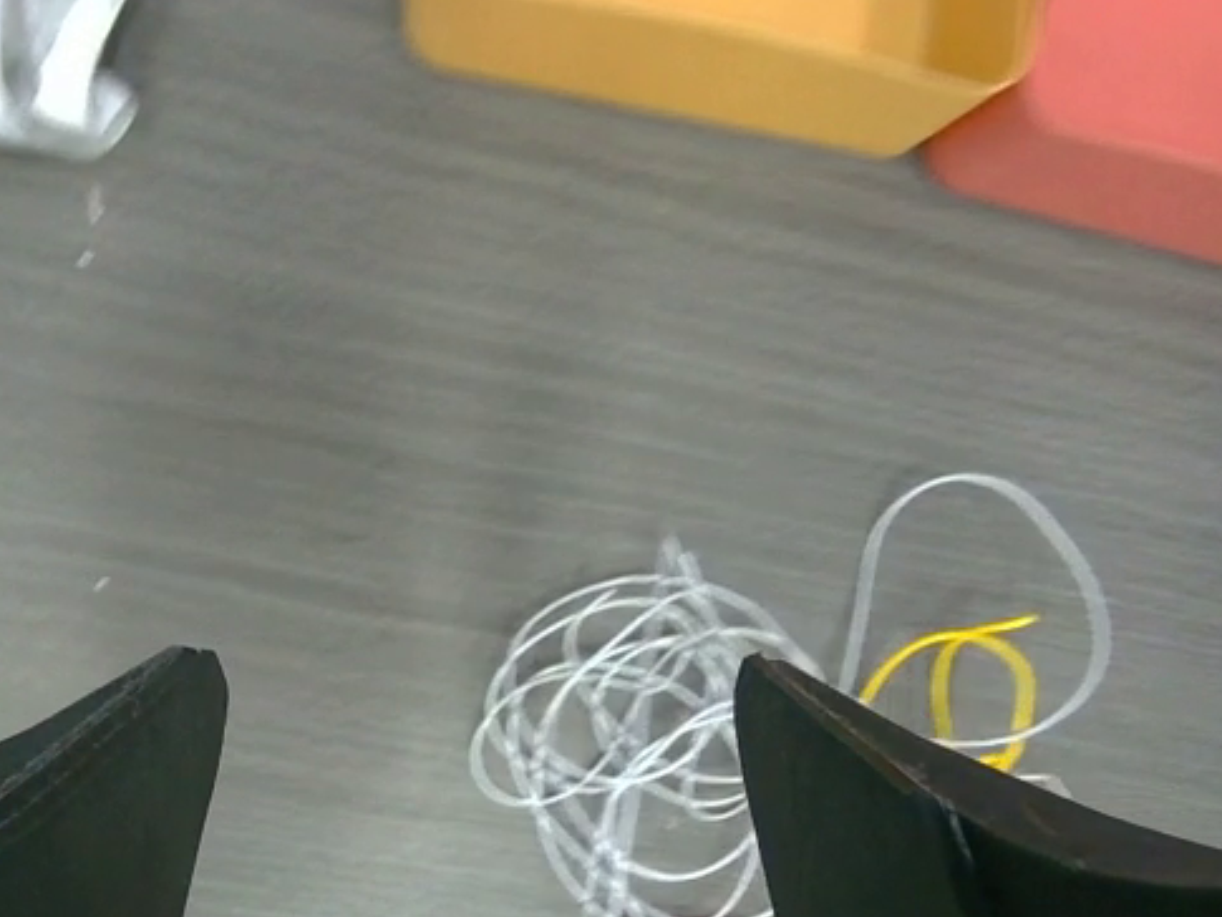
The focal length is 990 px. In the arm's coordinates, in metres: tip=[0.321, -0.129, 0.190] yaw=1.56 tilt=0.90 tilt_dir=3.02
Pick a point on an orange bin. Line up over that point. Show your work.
Orange bin: at (1193, 89)
Spot straight below the gripper: (406, 625)
Error right in the picture ≈ 0.281 m
Error up in the picture ≈ 0.192 m
Picture right, in the arm's axes = (cos(yaw), sin(yaw)) = (cos(1.56), sin(1.56)) = (0.011, 1.000)
Picture up, in the arm's axes = (-sin(yaw), cos(yaw)) = (-1.000, 0.011)
Move = error right · picture right + error up · picture up = 0.281 · (0.011, 1.000) + 0.192 · (-1.000, 0.011) = (-0.189, 0.283) m
New position = tip + move = (0.321, -0.129) + (-0.189, 0.283) = (0.132, 0.154) m
Distance to move = √((-0.189)² + 0.283²) = 0.340 m
Lined up already (within 0.02 m)? 0.340 ≥ 0.02, so no
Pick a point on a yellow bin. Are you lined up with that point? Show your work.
Yellow bin: at (825, 16)
Spot straight below the gripper: (406, 625)
Error right in the picture ≈ 0.140 m
Error up in the picture ≈ 0.207 m
Picture right, in the arm's axes = (cos(yaw), sin(yaw)) = (cos(1.56), sin(1.56)) = (0.011, 1.000)
Picture up, in the arm's axes = (-sin(yaw), cos(yaw)) = (-1.000, 0.011)
Move = error right · picture right + error up · picture up = 0.140 · (0.011, 1.000) + 0.207 · (-1.000, 0.011) = (-0.205, 0.142) m
New position = tip + move = (0.321, -0.129) + (-0.205, 0.142) = (0.116, 0.013) m
Distance to move = √((-0.205)² + 0.142²) = 0.249 m
Lined up (within 0.02 m)? 0.249 ≥ 0.02, so no
